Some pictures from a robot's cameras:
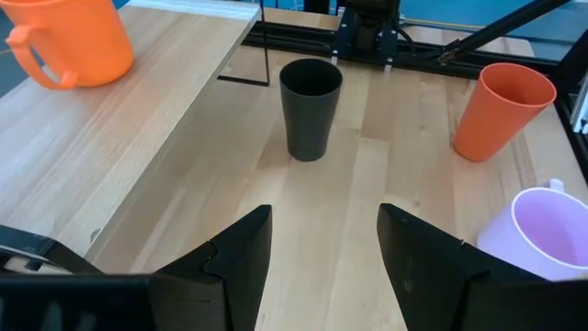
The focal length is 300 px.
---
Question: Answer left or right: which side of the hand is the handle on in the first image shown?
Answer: Left.

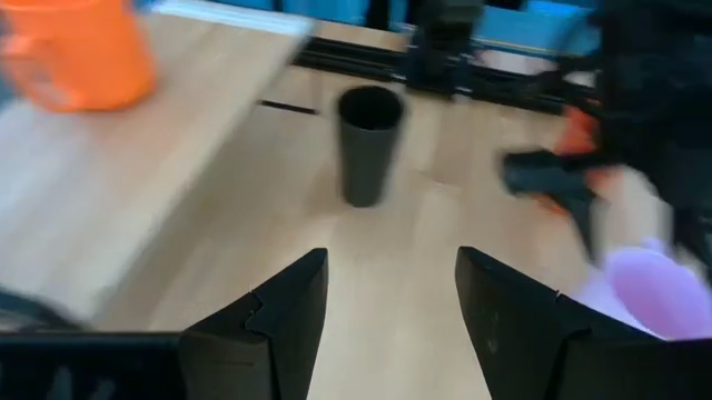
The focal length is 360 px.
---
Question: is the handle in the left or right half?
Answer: Left.

